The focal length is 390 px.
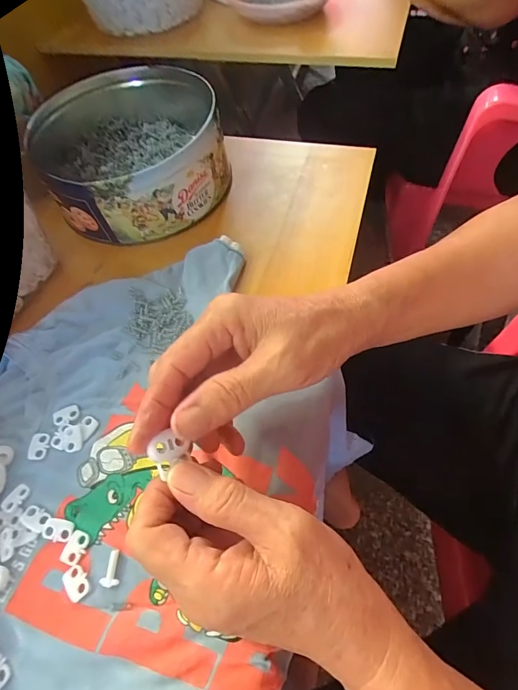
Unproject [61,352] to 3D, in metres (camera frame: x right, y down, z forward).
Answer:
(-0.161, 0.006, 0.316)

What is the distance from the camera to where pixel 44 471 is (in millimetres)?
267

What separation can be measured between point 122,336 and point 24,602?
18.6 cm

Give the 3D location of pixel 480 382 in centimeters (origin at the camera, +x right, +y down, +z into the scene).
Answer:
(21.3, 3.6, 37.2)

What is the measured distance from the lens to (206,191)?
379 millimetres

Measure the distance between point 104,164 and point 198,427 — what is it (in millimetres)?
369

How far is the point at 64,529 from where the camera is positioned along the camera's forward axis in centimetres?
24.5

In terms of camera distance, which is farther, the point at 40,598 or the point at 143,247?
the point at 143,247

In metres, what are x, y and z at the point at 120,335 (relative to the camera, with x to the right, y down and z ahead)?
(-0.115, -0.008, 0.322)

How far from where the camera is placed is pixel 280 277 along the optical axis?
34.9 cm

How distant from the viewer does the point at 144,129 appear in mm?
459

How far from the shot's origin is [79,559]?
23.7cm

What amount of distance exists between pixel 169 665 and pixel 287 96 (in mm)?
1211

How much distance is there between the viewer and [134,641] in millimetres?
210

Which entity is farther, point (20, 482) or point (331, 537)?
point (20, 482)

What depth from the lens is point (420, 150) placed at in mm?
798

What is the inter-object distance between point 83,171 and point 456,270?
1.314ft

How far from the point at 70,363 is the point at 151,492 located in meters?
0.168

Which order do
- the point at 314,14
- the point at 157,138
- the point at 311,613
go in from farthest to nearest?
1. the point at 314,14
2. the point at 157,138
3. the point at 311,613

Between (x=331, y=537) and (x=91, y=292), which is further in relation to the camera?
(x=91, y=292)

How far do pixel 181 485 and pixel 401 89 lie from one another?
0.755 meters

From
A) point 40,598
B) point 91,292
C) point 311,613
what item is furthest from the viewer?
point 91,292

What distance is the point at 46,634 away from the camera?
218 millimetres
